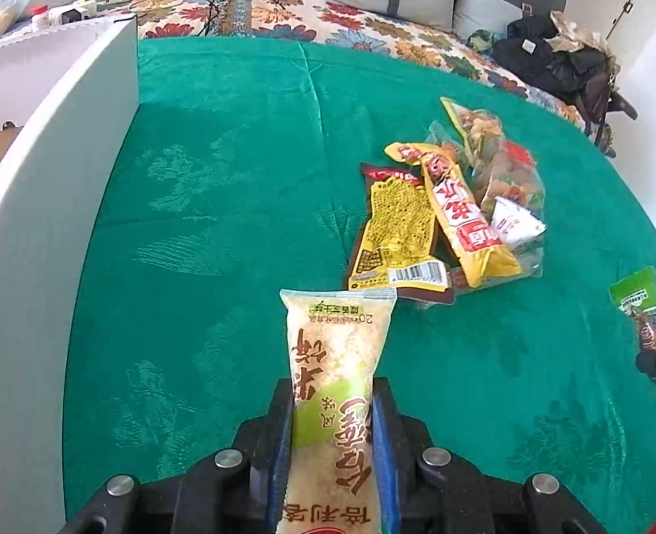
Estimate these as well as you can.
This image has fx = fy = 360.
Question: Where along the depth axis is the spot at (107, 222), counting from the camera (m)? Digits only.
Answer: 0.223

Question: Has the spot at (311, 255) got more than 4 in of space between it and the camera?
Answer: Yes.

